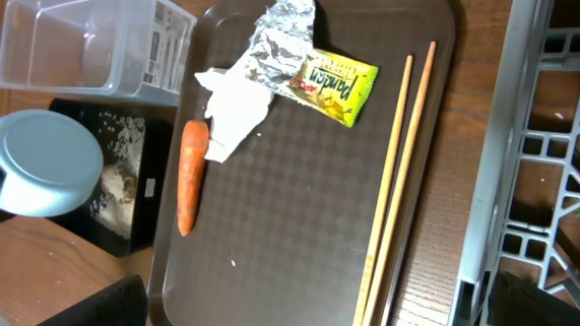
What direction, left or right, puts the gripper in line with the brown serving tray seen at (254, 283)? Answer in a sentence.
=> In the photo, the brown serving tray seen at (254, 283) is found to the left of the gripper.
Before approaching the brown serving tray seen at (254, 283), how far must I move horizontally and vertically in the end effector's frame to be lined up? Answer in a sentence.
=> To line the gripper up with the brown serving tray seen at (254, 283) in its own frame, it should move 7.2 cm left and 16.9 cm down.
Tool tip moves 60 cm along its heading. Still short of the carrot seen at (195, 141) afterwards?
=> no
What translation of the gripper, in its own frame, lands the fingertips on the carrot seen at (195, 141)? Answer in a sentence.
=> In the end effector's own frame, reaching the carrot seen at (195, 141) takes a move of 14.3 cm left, 4.1 cm down and 27.9 cm forward.
